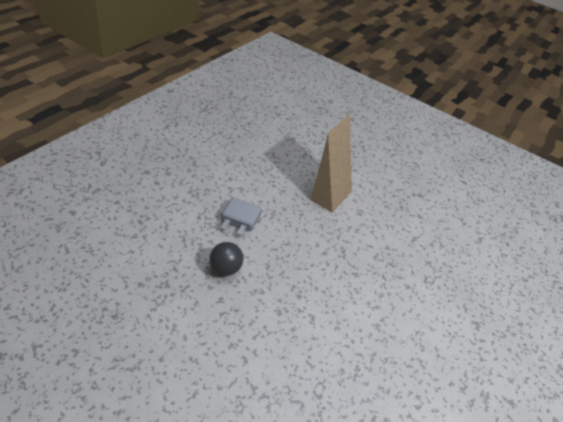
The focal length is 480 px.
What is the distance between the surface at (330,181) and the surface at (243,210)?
12.1 cm.
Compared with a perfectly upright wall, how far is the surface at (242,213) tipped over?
90°.
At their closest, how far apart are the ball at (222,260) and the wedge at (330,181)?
15.1 cm.
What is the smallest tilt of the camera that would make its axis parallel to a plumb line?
45°.
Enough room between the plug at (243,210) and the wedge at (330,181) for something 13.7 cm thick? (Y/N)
N.
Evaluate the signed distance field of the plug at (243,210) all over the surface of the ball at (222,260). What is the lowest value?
3.1 cm.
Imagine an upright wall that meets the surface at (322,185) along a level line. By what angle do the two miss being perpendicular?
90°.
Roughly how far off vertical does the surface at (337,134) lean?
17°.
